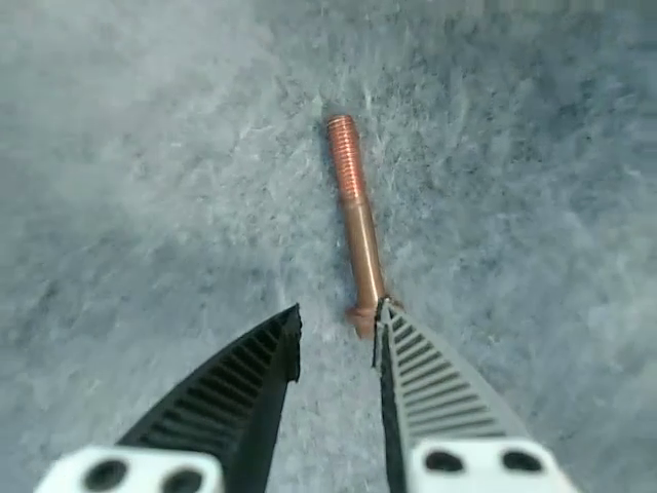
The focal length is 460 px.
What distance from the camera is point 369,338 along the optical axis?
166mm

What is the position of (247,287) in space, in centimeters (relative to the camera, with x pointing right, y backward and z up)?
(-2.9, -16.9, -1.5)

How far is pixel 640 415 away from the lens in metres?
0.16

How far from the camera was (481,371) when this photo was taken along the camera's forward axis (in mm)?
165

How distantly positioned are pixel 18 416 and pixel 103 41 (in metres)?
0.15

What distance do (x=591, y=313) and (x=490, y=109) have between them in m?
0.08

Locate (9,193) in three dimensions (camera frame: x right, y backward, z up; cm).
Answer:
(-11.8, -17.3, 1.9)

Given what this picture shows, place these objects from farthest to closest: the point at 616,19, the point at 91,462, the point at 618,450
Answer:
the point at 618,450, the point at 616,19, the point at 91,462

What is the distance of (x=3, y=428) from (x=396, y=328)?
0.18 metres

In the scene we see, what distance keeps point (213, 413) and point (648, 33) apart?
0.534ft

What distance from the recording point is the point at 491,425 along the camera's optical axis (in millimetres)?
83

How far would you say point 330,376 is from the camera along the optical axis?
0.564ft

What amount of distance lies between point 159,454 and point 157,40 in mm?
136

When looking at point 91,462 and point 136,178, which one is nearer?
point 91,462

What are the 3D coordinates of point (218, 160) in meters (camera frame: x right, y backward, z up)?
(-0.038, -0.162, 0.030)

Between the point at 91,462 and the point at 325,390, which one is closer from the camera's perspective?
the point at 91,462

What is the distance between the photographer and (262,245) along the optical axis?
16.6 cm

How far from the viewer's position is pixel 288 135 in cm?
15.8

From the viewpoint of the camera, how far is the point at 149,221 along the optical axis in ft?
0.55

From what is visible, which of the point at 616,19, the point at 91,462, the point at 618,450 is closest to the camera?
the point at 91,462

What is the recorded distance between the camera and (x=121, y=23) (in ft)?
0.52

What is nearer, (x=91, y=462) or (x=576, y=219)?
(x=91, y=462)

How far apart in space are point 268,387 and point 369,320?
0.201 feet
